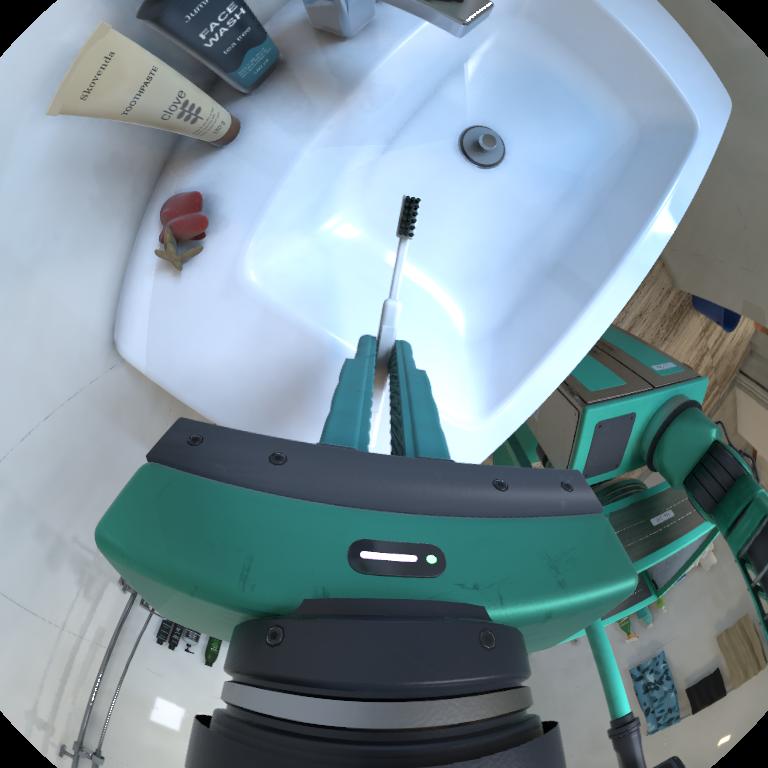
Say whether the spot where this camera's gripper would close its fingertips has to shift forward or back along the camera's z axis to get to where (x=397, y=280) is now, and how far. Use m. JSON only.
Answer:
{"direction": "back", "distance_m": 0.028}

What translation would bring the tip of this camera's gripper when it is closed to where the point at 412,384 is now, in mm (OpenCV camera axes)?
(14, 21, -64)

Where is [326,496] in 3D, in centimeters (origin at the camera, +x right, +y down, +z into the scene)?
(-1.3, 2.5, 6.3)

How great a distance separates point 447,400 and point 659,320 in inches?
63.40

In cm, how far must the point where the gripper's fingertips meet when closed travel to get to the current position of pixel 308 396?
13.8

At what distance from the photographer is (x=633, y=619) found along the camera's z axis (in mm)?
1130

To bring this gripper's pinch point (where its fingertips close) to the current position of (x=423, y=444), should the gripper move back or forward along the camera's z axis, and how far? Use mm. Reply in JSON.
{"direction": "back", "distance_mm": 104}

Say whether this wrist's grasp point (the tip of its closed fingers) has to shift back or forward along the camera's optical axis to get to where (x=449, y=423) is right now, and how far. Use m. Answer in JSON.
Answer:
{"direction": "forward", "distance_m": 0.122}

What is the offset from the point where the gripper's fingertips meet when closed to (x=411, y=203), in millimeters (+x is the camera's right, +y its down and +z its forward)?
(17, -86, -50)

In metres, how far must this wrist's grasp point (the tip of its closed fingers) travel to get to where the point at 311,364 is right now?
0.115

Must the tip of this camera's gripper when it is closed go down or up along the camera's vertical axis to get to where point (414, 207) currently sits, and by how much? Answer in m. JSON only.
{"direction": "up", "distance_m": 0.080}

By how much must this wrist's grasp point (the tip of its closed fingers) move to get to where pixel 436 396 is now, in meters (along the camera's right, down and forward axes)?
(0.057, 0.034, 0.114)

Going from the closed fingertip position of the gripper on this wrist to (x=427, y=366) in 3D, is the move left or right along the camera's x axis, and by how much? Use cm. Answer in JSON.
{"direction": "right", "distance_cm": 4.8}

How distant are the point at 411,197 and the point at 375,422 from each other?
6.06 inches

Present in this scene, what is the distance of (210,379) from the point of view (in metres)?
0.306

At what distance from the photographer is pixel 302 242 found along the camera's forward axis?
29.3 cm

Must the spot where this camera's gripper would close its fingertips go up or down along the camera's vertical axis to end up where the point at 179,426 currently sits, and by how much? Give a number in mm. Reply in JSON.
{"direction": "down", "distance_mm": 33}

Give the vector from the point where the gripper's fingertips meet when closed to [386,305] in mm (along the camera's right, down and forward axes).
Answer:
(2, -28, -24)

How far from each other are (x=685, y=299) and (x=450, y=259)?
5.720 feet

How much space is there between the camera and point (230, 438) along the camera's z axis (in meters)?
0.073
